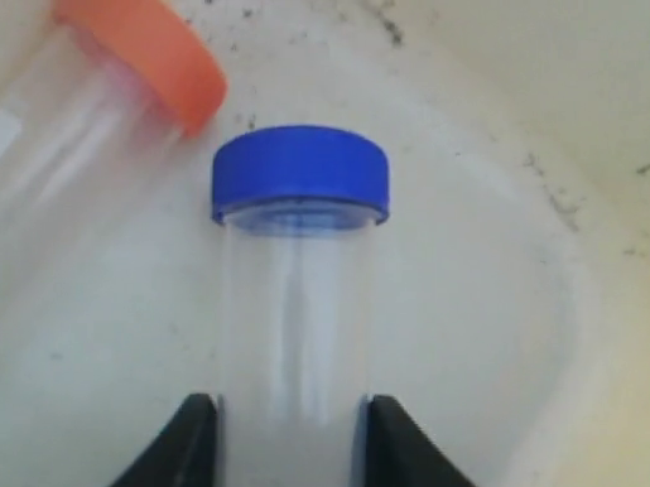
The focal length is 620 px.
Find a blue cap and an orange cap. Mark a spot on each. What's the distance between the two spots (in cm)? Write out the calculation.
Blue cap: pixel (313, 163), depth: about 9.5 cm
Orange cap: pixel (141, 32), depth: about 11.5 cm
Offset in the image plane: about 4.1 cm
Depth offset = 11.5 - 9.5 = 2.0 cm
Straight-line distance = sqrt(offset in the image plane^2 + depth offset^2) = sqrt(4.1^2 + 2.0^2) = 4.6 cm
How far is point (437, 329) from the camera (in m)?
0.15
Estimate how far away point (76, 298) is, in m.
0.13
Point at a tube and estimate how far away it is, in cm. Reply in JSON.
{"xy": [299, 189], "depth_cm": 9.4}
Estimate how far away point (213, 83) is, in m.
0.12
